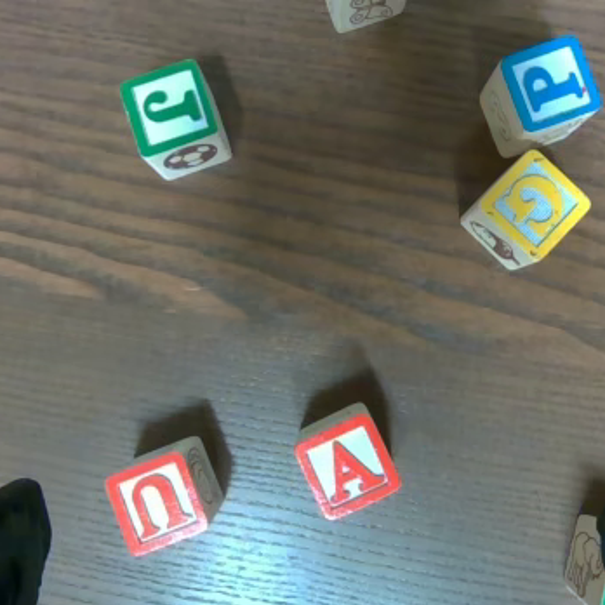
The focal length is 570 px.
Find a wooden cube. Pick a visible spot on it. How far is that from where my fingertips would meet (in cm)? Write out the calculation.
Where the fingertips would meet: at (312, 514), depth ≈ 9.5 cm
Wooden cube: at (529, 209), depth ≈ 20.1 cm
Ahead = object depth - fingertip depth = 20.1 - 9.5 = 10.6 cm
Right of the fingertips ≈ 7.6 cm
Down from the fingertips ≈ -7.1 cm
Distance = √(ahead² + right² + down²) = √(10.6² + 7.6² + (-7.1)²) = 14.9 cm
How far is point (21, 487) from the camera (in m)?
0.09
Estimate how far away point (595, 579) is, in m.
0.20
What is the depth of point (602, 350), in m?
0.23
